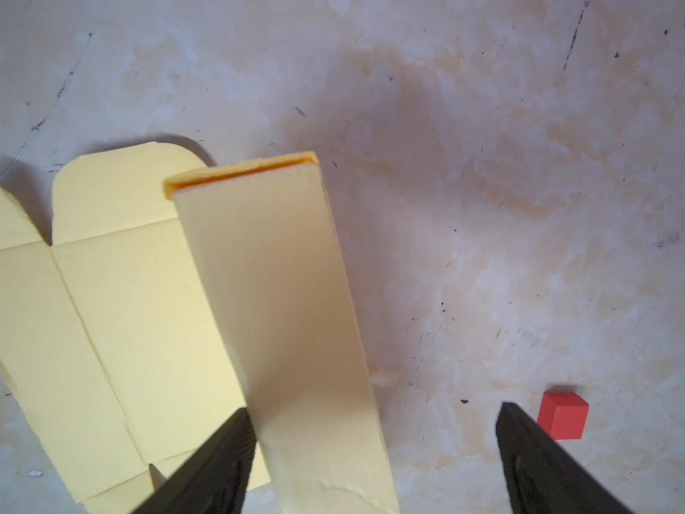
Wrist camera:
the small red cube L/R: Right
